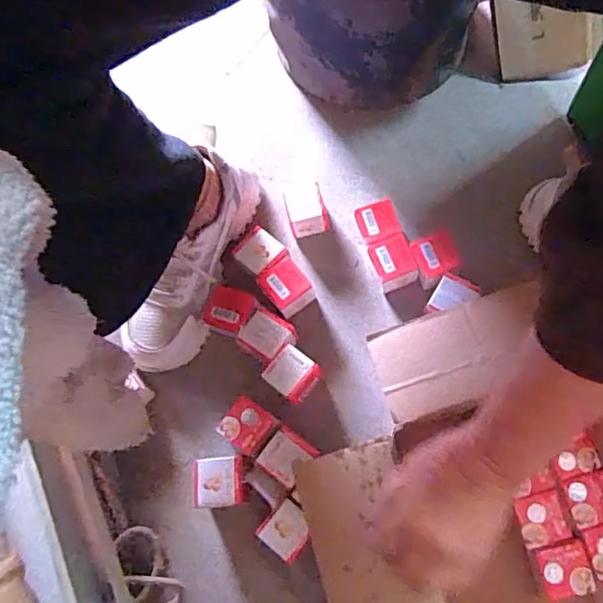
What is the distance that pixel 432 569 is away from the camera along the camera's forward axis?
0.368 metres

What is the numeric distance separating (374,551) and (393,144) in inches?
17.55

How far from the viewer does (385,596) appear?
1.403ft

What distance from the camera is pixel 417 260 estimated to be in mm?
554

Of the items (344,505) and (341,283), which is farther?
(341,283)

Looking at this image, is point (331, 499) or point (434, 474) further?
point (331, 499)

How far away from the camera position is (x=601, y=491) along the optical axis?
457mm

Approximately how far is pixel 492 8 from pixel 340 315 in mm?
396

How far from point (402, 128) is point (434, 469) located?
437mm

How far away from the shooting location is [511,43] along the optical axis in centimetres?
62.1

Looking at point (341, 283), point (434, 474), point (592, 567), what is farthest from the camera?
point (341, 283)

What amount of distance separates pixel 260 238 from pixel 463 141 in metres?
0.270

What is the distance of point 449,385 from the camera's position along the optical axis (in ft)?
1.521

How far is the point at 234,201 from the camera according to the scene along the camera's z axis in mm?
581

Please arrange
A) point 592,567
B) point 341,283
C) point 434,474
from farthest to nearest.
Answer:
point 341,283
point 592,567
point 434,474

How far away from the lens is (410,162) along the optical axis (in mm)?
638

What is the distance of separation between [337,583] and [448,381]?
18.6 cm

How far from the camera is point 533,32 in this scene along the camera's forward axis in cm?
60.9

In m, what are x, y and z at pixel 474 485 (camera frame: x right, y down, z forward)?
(0.114, 0.120, 0.350)

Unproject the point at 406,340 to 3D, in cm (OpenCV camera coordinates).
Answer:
(9.7, 3.5, 49.3)

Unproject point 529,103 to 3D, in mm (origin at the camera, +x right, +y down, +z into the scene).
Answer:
(273, -237, 625)

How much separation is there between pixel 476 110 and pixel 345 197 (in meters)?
0.193

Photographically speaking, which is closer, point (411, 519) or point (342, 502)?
point (411, 519)
